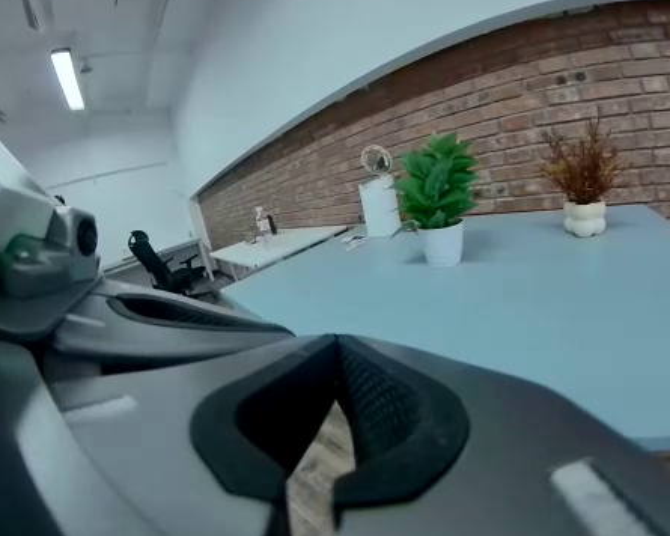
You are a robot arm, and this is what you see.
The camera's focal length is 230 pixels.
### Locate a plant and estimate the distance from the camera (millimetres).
(437, 199), 409 mm

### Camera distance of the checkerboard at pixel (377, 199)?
I'd need a view that shows the checkerboard, and this one doesn't.

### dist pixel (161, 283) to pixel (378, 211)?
2353 mm

